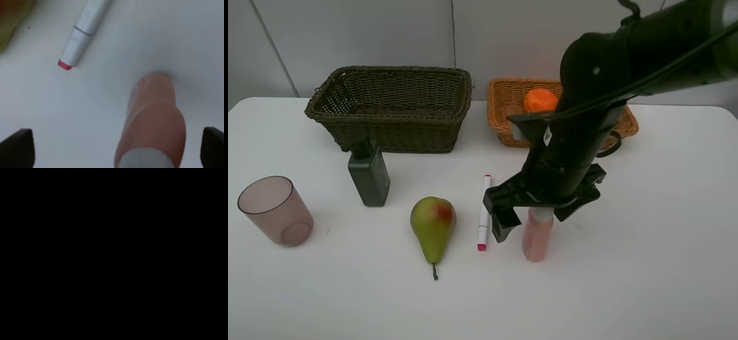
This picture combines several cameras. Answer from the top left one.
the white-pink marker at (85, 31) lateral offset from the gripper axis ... Left: 2.2 centimetres
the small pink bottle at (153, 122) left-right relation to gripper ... Right
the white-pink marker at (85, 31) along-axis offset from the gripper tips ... 8.1 centimetres
